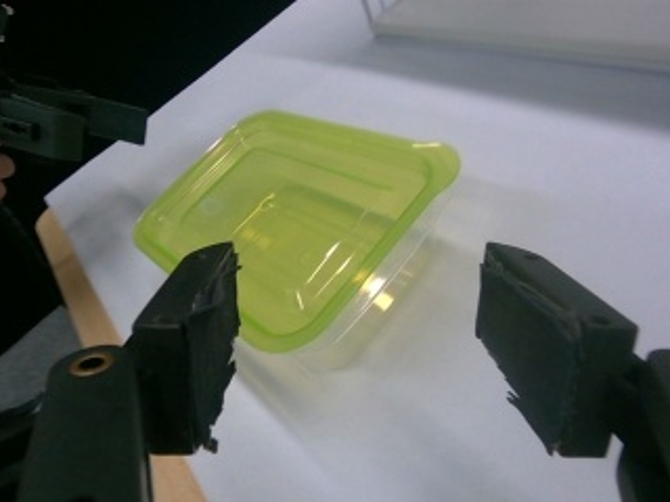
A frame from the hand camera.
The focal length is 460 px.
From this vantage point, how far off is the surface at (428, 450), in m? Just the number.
0.170
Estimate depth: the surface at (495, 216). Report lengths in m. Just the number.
0.225
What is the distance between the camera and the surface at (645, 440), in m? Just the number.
0.063
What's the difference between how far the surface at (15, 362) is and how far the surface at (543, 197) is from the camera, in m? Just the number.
1.156
